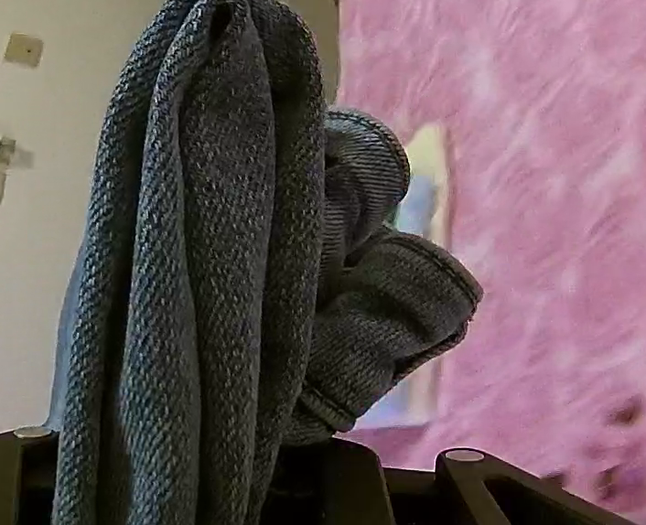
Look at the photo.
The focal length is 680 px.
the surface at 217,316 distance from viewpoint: 8.3 centimeters
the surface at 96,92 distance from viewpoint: 172.4 centimeters
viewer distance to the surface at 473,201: 67.5 centimeters
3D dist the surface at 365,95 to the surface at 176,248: 85.4 centimeters
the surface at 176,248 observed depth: 7.9 centimeters
